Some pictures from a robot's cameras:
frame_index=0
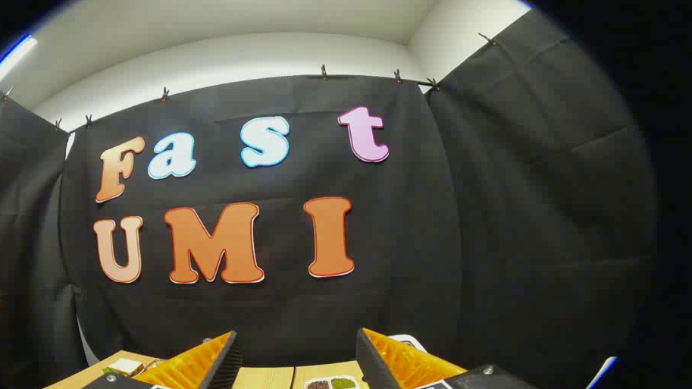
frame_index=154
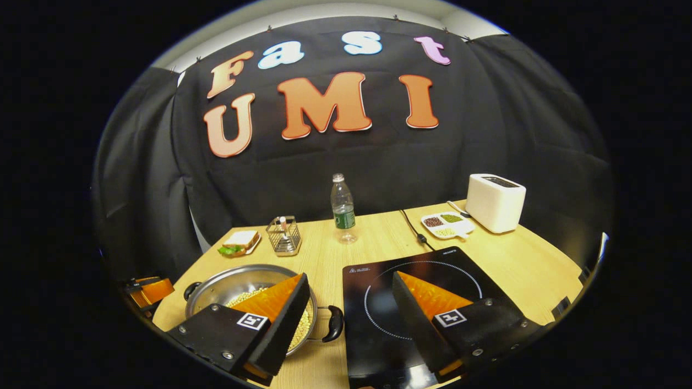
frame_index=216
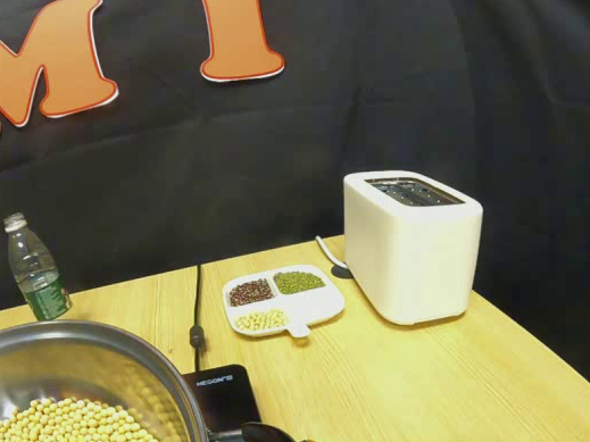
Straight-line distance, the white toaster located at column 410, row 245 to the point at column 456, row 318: 152 mm.
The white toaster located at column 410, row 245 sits 370 mm from the camera.
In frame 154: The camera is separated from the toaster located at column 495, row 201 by 372 mm.
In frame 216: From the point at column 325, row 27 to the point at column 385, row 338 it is 680 mm.
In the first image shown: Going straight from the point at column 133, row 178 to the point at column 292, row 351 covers 1054 mm.
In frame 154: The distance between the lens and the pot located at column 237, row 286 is 291 mm.
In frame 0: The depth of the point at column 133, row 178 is 721 mm.
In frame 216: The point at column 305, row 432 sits 276 mm from the camera.
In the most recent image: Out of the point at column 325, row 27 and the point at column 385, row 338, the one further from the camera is the point at column 325, row 27.
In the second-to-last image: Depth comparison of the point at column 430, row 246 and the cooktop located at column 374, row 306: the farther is the point at column 430, row 246.
